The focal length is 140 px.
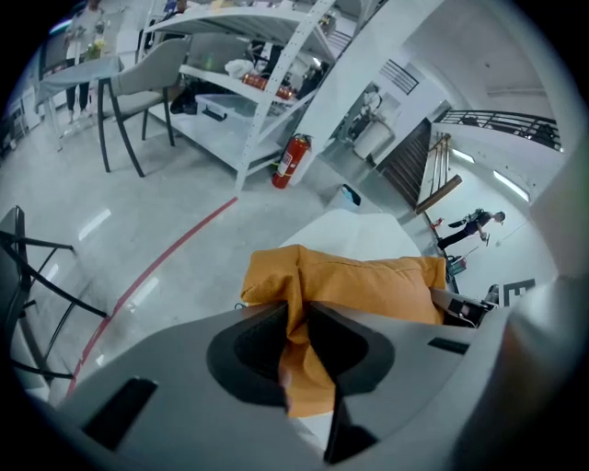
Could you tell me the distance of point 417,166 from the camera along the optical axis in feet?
8.911

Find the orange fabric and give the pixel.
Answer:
(368, 281)

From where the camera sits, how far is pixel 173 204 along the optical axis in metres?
0.629

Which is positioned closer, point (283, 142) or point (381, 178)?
point (283, 142)

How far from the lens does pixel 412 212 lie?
2.272 metres

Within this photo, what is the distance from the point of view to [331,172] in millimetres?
1171

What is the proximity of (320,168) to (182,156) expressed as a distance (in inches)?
45.32

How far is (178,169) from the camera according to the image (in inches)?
29.30

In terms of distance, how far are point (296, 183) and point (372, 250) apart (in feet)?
3.257

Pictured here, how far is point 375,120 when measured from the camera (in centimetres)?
180.6

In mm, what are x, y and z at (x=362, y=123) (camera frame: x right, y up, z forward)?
(1947, 3244, 3254)

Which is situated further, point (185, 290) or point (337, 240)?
point (185, 290)

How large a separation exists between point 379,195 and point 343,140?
1530 millimetres

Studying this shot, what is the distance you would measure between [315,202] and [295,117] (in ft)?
2.444

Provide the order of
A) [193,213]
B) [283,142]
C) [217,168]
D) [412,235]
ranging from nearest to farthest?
[193,213], [217,168], [283,142], [412,235]

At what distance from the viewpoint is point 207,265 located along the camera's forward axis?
58.0 centimetres

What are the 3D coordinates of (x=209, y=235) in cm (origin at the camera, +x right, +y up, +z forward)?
(-45.0, -0.8, 65.9)

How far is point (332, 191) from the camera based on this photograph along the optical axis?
1279 millimetres
